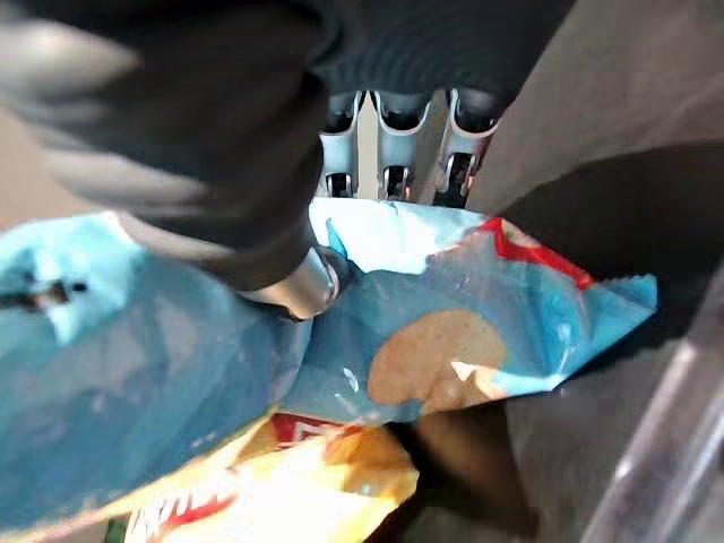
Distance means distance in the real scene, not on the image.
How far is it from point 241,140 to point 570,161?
161mm

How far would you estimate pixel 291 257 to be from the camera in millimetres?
77

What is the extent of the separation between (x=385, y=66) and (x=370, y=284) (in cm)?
7.4

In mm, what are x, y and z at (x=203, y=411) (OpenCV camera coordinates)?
(-35, 30, 87)

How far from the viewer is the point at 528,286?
12.7 centimetres

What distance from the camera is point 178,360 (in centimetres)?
8.2

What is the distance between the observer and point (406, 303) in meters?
0.129

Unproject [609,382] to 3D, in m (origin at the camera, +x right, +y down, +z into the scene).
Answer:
(0.090, 0.032, 0.121)

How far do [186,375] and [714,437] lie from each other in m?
0.141

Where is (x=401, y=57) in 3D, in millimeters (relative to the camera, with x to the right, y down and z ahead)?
(11, -44, 68)

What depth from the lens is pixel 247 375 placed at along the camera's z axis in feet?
0.310

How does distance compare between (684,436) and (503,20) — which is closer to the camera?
(503,20)

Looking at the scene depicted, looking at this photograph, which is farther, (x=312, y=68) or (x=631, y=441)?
(x=631, y=441)

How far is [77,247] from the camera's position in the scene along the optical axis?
7.9cm

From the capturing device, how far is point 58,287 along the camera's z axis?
73 millimetres

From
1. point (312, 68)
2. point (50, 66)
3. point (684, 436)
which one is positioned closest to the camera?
point (50, 66)

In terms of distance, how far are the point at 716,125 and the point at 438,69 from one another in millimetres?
112

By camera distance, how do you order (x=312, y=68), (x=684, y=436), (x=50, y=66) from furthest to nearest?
(x=684, y=436), (x=312, y=68), (x=50, y=66)

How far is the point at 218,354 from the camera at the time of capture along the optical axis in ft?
0.290

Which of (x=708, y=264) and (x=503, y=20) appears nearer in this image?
(x=503, y=20)

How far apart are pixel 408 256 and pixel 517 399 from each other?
0.245ft

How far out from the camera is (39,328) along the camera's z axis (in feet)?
0.224

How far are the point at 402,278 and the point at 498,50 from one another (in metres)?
0.074
